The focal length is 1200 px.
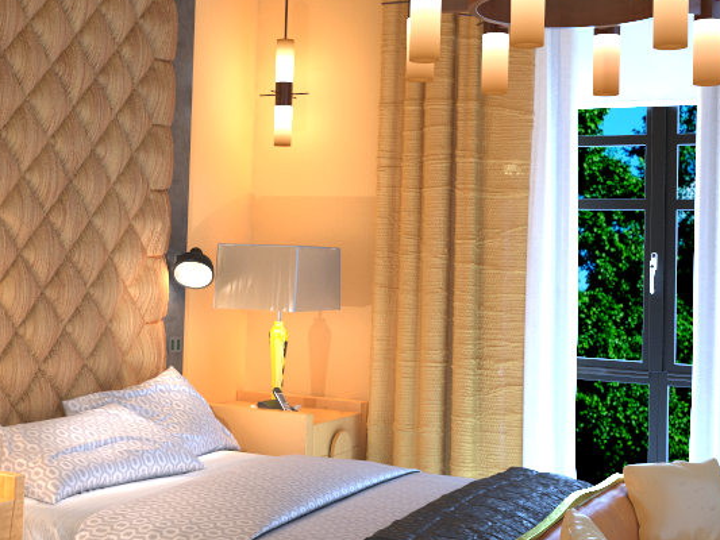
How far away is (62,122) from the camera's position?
463cm

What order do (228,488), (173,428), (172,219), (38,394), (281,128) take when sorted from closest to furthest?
(228,488) → (38,394) → (173,428) → (172,219) → (281,128)

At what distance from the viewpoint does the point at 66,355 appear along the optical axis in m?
4.66

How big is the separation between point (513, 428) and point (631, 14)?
228 centimetres

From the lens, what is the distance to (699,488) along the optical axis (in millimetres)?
4336

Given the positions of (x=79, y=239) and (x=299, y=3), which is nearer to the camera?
(x=79, y=239)

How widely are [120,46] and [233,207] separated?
1303mm

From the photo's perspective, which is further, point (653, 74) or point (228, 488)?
point (653, 74)

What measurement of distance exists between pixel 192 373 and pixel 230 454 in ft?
2.39

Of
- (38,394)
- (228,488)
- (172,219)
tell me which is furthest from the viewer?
(172,219)

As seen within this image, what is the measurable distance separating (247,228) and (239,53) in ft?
2.98

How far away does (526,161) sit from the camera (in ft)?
18.0

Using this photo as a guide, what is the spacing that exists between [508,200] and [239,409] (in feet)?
5.06

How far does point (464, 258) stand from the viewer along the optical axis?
5.54 m

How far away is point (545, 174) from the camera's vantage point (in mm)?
5449

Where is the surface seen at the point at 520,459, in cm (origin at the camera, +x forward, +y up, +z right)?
(551, -84, 71)

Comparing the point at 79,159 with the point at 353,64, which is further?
the point at 353,64

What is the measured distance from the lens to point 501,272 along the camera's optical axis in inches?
218

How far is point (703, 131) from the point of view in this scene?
17.2ft

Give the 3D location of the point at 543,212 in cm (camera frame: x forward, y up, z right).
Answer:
(545, 26, 81)

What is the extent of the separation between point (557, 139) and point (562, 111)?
0.43ft

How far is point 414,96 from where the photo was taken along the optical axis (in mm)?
5635

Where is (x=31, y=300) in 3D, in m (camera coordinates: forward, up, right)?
(4.45, -0.12, -1.24)
